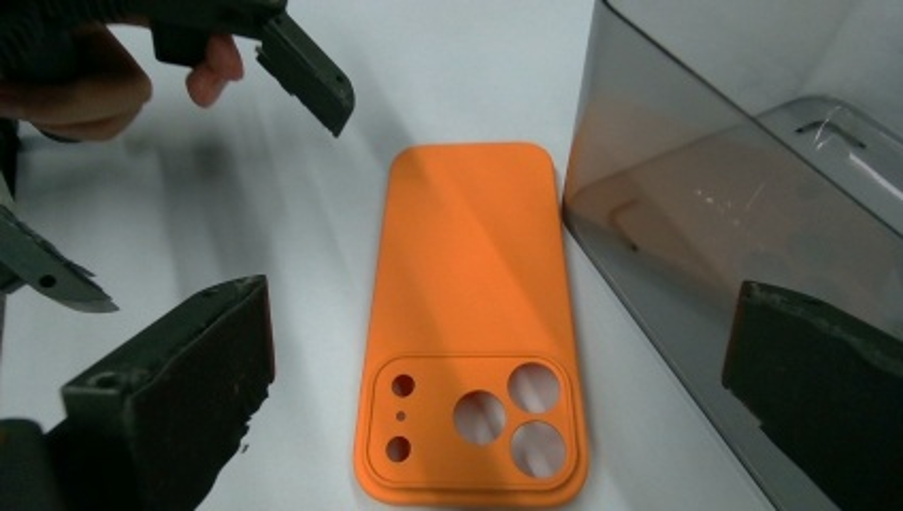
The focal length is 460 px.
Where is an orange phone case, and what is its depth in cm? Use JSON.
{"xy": [471, 439], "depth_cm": 15.1}
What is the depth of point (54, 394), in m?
0.180
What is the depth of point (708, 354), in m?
0.142
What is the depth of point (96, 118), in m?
0.187
